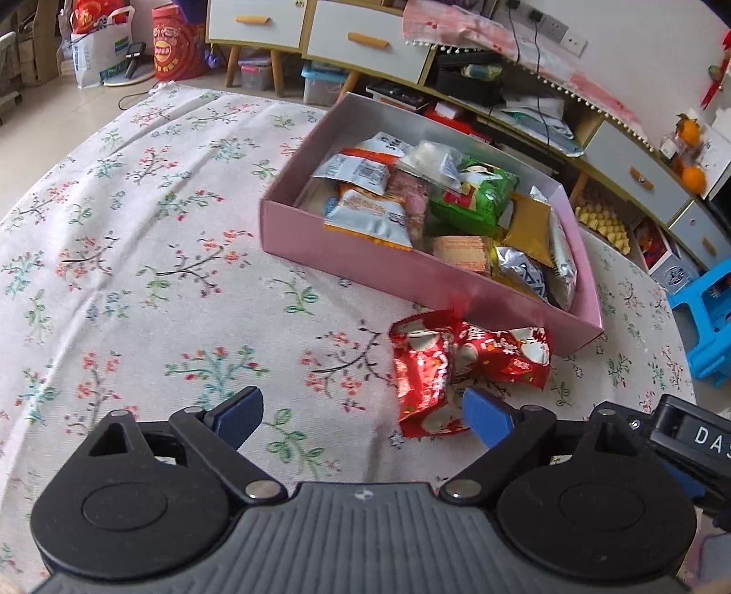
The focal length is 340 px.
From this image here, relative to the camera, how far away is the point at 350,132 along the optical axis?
31.1cm

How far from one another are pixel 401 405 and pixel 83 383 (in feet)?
0.599

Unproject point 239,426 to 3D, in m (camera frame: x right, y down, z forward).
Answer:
(-0.044, 0.041, 0.112)

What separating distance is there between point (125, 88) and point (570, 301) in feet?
5.339

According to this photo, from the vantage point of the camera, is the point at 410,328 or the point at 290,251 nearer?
the point at 410,328

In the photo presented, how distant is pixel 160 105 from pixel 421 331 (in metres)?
0.390

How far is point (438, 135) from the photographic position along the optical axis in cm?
30.6

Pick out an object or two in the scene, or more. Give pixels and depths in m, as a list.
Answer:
- red snack packet [444, 364]: 0.171 m
- mustard-yellow pouch [528, 228]: 0.239 m
- green packet [475, 196]: 0.239 m
- pink box [365, 255]: 0.200 m
- floral tablecloth [150, 255]: 0.197 m

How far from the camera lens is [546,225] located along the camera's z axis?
0.818 feet

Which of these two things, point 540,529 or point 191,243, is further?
point 191,243

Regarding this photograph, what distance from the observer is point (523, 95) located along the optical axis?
2.628 ft

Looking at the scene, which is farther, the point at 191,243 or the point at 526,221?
the point at 526,221

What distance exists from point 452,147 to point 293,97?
3.251 feet

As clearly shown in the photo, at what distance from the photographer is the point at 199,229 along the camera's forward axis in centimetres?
21.8

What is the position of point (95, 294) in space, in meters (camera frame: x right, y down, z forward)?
(-0.174, -0.011, 0.171)

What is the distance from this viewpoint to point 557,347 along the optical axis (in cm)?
22.9

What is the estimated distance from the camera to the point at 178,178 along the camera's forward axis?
0.782ft

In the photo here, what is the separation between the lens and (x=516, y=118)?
810mm
